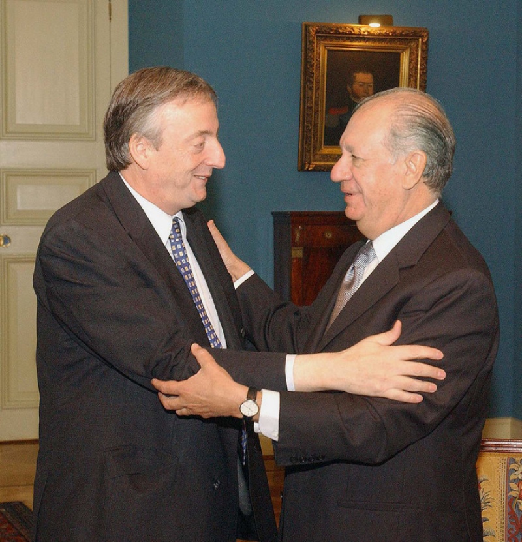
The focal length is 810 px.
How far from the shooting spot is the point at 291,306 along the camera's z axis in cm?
288

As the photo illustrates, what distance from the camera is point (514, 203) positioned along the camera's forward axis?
582cm

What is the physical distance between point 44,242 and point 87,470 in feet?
1.98

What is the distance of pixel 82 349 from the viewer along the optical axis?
2174 mm

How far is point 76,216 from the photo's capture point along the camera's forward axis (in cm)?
213

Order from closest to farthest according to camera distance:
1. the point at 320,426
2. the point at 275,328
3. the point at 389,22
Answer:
the point at 320,426
the point at 275,328
the point at 389,22

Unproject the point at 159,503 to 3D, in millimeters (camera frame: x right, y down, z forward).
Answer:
(-265, 607, 2113)

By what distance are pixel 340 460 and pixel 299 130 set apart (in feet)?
11.5

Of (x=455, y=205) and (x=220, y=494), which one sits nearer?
(x=220, y=494)

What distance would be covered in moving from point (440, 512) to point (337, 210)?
3.55m

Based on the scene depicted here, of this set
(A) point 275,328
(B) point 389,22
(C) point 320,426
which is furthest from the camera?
(B) point 389,22

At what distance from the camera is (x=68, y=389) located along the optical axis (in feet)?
7.13

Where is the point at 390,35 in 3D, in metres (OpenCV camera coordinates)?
(0.85, -1.55, 5.31)

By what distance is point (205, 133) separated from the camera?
93.5 inches

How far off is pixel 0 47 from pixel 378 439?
489 centimetres

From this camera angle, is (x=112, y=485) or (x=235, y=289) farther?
(x=235, y=289)

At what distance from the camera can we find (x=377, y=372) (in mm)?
2029

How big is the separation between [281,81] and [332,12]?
1.88 feet

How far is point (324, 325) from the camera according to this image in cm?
246

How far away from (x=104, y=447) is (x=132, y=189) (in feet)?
2.44

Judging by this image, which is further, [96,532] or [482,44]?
[482,44]

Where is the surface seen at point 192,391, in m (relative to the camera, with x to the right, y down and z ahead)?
(-0.18, 0.31, 2.09)

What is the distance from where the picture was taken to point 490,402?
5793 millimetres
